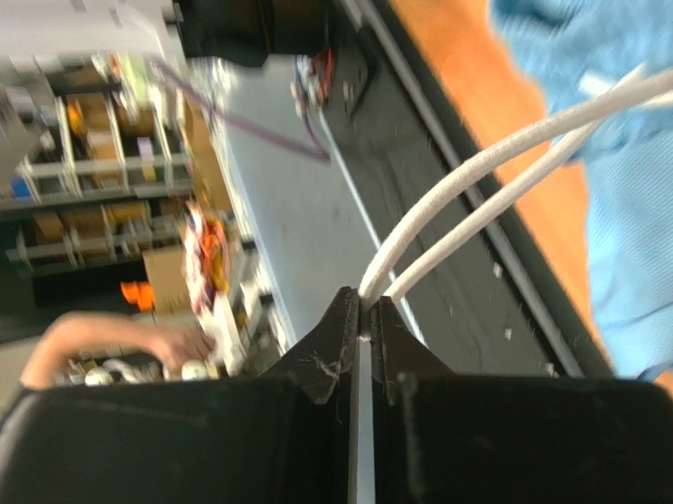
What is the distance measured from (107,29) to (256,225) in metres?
0.46

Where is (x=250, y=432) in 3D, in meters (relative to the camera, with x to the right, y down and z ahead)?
(-0.006, 0.013, 0.033)

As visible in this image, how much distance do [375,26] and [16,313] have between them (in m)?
4.78

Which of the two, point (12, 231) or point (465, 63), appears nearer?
point (465, 63)

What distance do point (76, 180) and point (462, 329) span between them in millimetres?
4551

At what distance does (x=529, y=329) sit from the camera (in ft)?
0.94

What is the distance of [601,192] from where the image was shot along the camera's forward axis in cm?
17.9

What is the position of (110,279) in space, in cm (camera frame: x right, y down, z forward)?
(-216.6, 26.7, 451.2)

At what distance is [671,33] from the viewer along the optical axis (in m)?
0.13

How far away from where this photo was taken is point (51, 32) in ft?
1.16

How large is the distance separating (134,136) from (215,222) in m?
3.12

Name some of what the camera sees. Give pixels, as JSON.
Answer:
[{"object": "white drawstring", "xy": [518, 147]}, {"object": "black rail", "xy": [423, 178]}]

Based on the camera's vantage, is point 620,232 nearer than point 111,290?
Yes

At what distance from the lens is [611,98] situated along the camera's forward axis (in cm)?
11.6

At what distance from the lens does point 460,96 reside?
12.10 inches

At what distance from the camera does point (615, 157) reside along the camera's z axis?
162mm

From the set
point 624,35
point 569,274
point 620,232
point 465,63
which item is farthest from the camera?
point 465,63

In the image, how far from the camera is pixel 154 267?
150.75 inches
